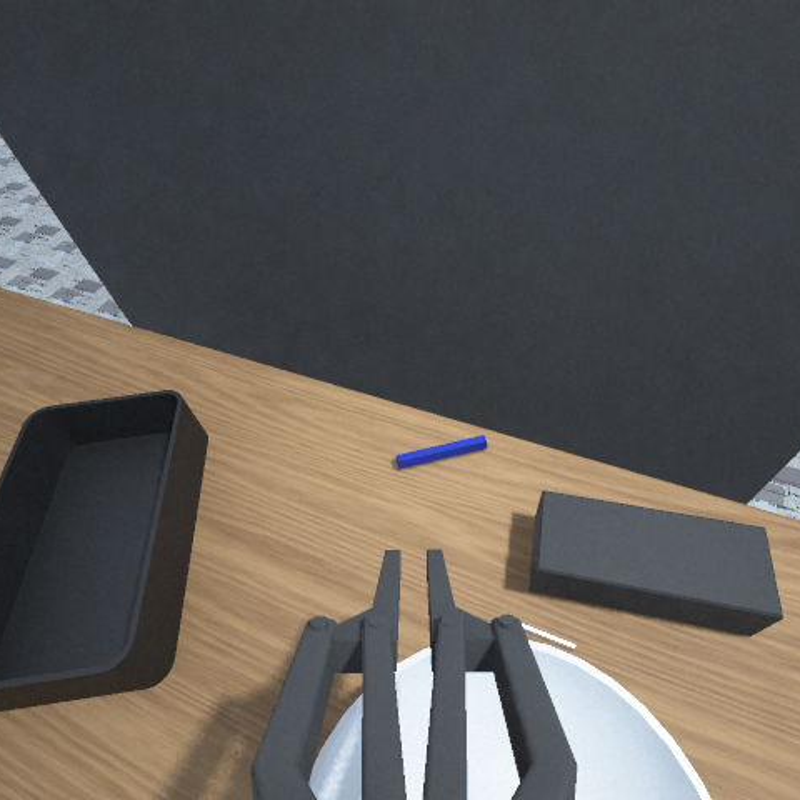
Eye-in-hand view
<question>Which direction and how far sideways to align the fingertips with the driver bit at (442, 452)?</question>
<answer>0.7 inches right.</answer>
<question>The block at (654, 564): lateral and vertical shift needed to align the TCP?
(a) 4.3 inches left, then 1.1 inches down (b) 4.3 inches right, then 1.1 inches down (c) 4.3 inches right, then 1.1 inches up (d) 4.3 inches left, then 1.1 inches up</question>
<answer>b</answer>
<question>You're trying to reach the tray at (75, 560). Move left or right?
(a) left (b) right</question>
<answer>a</answer>
